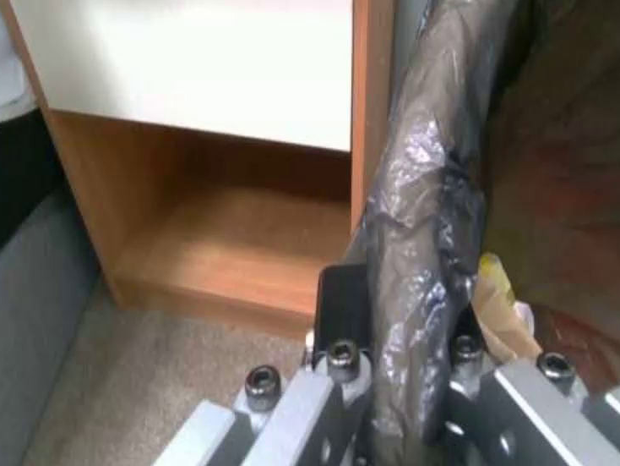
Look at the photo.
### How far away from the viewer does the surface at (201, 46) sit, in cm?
The surface at (201, 46) sits about 40.7 cm away.

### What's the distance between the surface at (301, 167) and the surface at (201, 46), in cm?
I'd say 37.4 cm.

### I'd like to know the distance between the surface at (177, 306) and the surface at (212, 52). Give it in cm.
It's about 34.1 cm.

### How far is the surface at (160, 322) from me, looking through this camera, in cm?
Maybe 65.5 cm.

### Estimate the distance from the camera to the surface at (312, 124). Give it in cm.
Looks like 41.6 cm.

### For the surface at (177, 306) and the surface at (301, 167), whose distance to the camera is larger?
The surface at (301, 167) is deeper.

